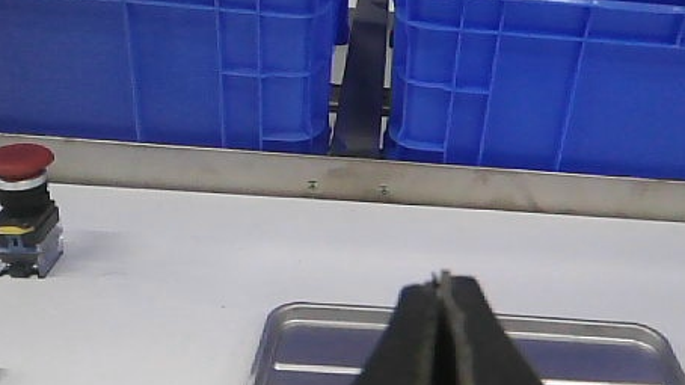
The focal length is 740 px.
The sideways correction needed to align the end effector with the tray at (617, 376) is ten centimetres to the right.
In the gripper's own frame, the tray at (617, 376)'s up/down displacement from the approach line is twenty-one centimetres down.
The camera sees the tray at (617, 376) at a depth of forty-three centimetres.
